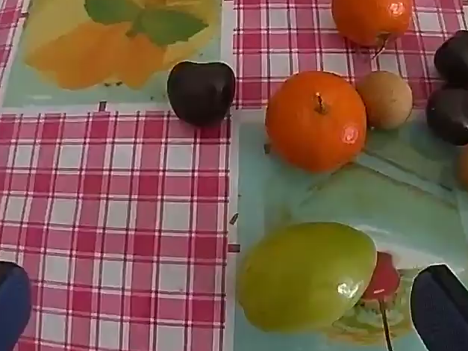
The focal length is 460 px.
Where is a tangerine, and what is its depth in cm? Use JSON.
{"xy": [314, 122], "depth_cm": 16.4}
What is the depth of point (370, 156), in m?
0.189
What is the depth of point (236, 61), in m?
0.213
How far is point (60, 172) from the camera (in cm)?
20.3
